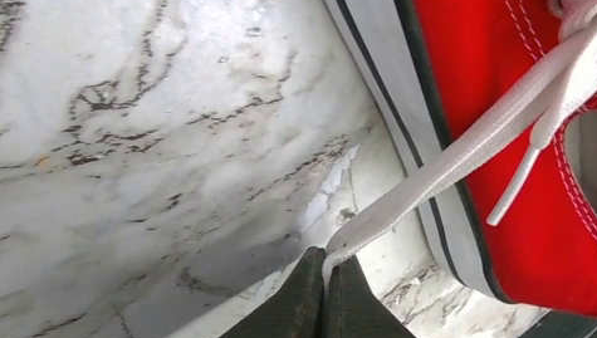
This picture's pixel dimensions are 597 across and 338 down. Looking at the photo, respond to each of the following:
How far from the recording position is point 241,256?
14.4 cm

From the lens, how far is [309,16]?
124 millimetres

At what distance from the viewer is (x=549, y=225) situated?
0.15m

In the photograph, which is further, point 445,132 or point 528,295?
point 528,295

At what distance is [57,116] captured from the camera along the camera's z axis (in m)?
0.10

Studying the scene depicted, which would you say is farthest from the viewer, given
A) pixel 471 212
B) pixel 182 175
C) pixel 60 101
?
pixel 471 212

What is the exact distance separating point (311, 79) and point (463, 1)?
41mm

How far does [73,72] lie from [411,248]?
0.415 feet

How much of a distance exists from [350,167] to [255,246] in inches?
1.34

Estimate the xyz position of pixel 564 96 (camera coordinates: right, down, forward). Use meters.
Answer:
(0.055, -0.015, 0.108)

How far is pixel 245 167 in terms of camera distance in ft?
0.43

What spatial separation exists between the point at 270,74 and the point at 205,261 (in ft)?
0.16

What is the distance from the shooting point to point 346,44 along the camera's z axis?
0.13 meters

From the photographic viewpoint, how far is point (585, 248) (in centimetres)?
15.7

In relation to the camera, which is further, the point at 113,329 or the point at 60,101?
the point at 113,329

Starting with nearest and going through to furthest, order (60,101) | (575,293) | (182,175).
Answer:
(60,101)
(182,175)
(575,293)

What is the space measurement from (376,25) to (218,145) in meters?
0.04

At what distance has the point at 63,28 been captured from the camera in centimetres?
9.7

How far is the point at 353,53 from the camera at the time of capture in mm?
130

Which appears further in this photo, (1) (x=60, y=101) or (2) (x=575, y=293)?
(2) (x=575, y=293)

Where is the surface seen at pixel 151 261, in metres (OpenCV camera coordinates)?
(-0.033, 0.021, 0.128)

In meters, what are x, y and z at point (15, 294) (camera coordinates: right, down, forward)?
(-0.055, 0.025, 0.113)

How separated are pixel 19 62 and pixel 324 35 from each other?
0.06 meters
